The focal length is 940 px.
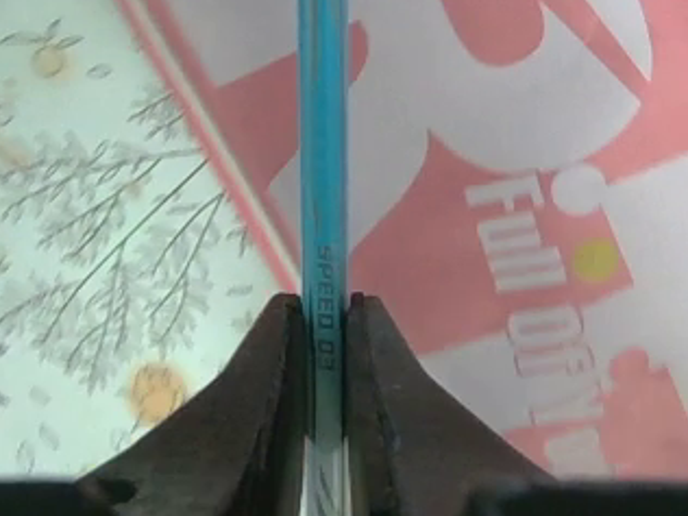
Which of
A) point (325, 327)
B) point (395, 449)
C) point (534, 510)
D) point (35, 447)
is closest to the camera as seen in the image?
point (534, 510)

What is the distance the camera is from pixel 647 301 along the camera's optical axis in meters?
0.240

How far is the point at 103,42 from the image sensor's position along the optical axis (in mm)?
246

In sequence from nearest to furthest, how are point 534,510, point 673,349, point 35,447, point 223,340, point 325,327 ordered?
point 534,510, point 325,327, point 673,349, point 223,340, point 35,447

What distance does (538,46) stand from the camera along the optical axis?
21.6 centimetres

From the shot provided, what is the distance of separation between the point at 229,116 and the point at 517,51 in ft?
0.239

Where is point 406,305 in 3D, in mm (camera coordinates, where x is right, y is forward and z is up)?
(16, 253, -12)

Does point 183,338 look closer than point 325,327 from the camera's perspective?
No

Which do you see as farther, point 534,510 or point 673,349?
point 673,349

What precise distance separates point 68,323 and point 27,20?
92mm

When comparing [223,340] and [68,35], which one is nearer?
[68,35]

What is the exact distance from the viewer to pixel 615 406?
25.4 cm

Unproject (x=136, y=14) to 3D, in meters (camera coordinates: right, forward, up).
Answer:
(-0.051, 0.228, 0.060)

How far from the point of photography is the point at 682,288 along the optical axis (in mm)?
238

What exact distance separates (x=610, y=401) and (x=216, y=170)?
0.121 metres

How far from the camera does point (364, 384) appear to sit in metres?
0.108

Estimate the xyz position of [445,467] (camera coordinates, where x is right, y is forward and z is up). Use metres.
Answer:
(0.009, 0.081, -0.018)

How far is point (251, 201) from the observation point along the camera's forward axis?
248 millimetres

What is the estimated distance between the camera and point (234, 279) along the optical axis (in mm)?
272

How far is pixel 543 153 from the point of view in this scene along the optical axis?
22.7 centimetres

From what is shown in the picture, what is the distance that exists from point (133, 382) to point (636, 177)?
0.161 metres

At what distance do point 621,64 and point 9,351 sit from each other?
19.9 centimetres

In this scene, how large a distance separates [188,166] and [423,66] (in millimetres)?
74
